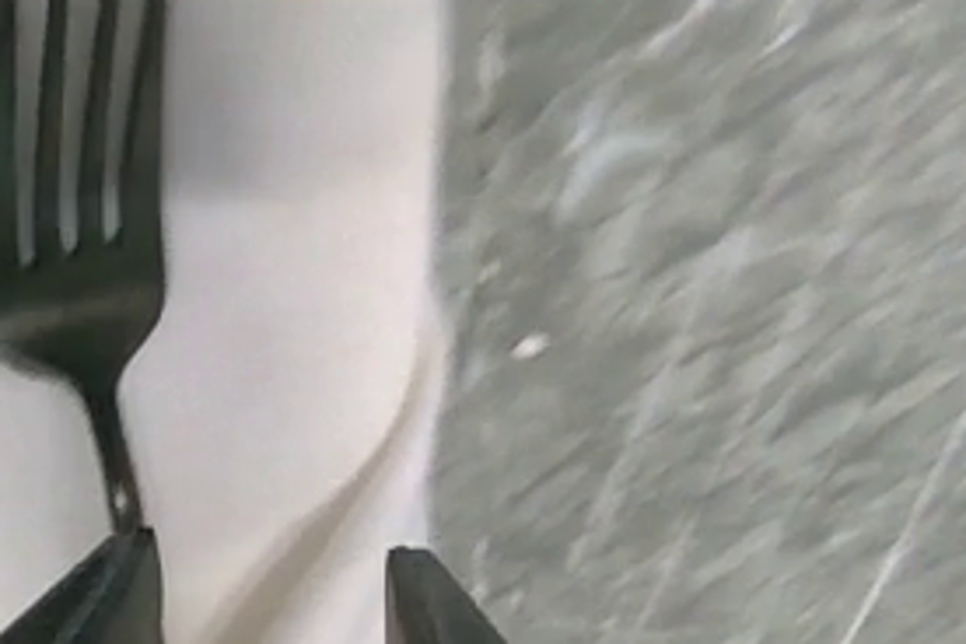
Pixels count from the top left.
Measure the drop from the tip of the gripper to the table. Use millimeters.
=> 68
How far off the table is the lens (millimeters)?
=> 173
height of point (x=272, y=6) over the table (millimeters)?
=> 23
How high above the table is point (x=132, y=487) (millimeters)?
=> 17
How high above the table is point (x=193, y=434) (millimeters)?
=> 15
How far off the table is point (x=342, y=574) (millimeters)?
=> 22
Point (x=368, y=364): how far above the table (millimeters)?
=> 19
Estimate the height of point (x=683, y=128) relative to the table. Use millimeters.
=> 0
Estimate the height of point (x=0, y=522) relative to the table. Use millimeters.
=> 16
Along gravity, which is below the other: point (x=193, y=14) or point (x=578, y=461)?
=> point (x=578, y=461)
